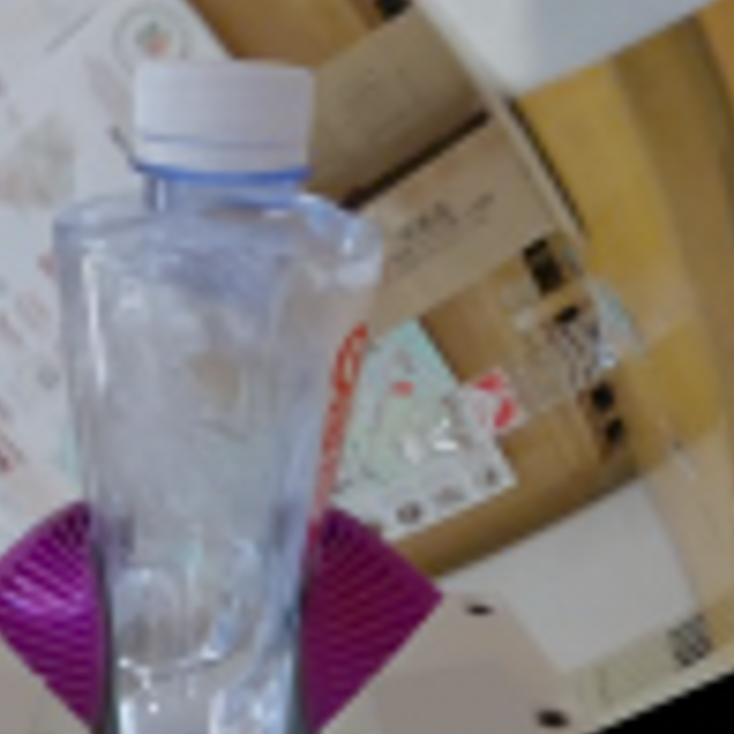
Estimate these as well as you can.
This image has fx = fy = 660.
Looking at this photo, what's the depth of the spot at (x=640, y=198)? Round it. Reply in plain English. The estimated depth of the spot at (x=640, y=198) from the camera is 27 centimeters.
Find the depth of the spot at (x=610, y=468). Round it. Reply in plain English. From where the picture was taken, the spot at (x=610, y=468) is about 99 centimeters away.
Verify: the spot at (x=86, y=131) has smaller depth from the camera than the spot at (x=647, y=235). No.
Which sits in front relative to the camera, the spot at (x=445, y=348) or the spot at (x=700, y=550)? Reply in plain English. The spot at (x=445, y=348) and the spot at (x=700, y=550) differ in depth, and the closer of them is the spot at (x=700, y=550).
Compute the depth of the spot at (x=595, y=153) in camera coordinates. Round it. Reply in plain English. In camera coordinates, the spot at (x=595, y=153) has a depth of 30 centimeters.
